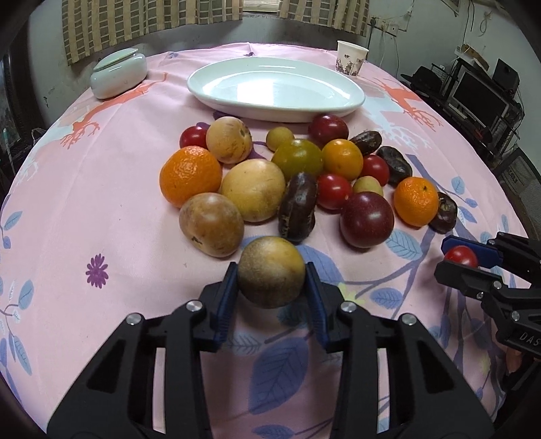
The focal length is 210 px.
1. I need to know: is the round yellow-brown fruit located at (x=270, y=272) nearer the camera than pixel (x=336, y=101) is?
Yes
2. Distance from camera to pixel (x=384, y=97): does it exceed 20 centimetres?
Yes
3. From where this photo was taken, how far away is pixel (x=358, y=254)?
13.9 centimetres
4. Report the depth value at pixel (x=159, y=361).
8.5 centimetres
5. Can you tell how far pixel (x=416, y=230) is from the camera?
15.5 centimetres
6. How far back from the lens is pixel (x=356, y=119)?
25.2 centimetres
